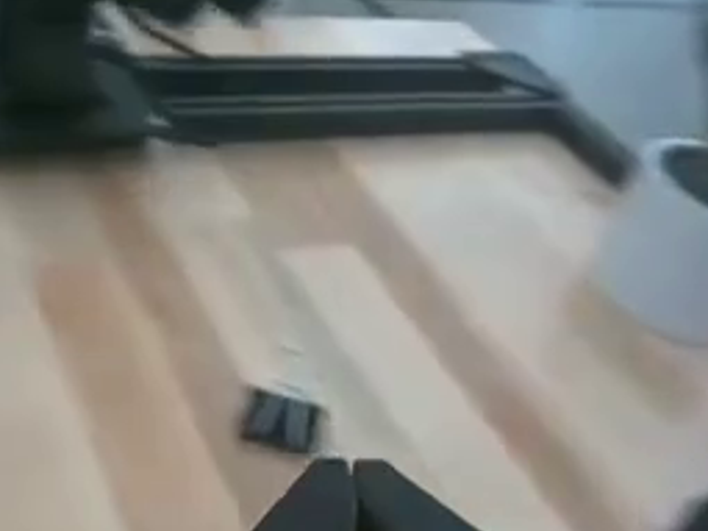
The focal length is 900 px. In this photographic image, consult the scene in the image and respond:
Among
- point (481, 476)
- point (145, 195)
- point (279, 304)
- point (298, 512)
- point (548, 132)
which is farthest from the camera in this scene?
point (548, 132)

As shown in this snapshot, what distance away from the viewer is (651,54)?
11.764 ft

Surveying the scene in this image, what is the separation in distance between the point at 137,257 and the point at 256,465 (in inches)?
5.37

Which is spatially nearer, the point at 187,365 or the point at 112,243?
the point at 187,365

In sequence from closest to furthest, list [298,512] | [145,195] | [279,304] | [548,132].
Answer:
[298,512]
[279,304]
[145,195]
[548,132]

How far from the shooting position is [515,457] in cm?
39.9

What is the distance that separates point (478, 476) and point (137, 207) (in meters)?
0.223

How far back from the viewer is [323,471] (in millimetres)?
100

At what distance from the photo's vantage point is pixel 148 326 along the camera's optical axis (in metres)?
0.399

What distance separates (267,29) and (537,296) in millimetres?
316

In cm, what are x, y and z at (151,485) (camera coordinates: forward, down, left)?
(33.0, 8.3, 7.7)

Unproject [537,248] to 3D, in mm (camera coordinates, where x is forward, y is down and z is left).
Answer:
(545, -9, -106)

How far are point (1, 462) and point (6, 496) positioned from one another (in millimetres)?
15

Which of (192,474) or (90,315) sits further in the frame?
(90,315)

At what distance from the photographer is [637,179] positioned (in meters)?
0.507

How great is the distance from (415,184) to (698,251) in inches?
6.60

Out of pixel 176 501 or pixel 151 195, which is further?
pixel 151 195

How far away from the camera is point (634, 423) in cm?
43.9

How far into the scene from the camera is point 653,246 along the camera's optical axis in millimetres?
493

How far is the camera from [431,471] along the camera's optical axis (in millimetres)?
377

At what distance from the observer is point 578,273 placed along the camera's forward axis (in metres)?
0.535

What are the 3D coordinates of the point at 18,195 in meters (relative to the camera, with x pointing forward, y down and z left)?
(0.448, -0.035, 0.172)

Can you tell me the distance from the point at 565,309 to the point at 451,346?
86mm
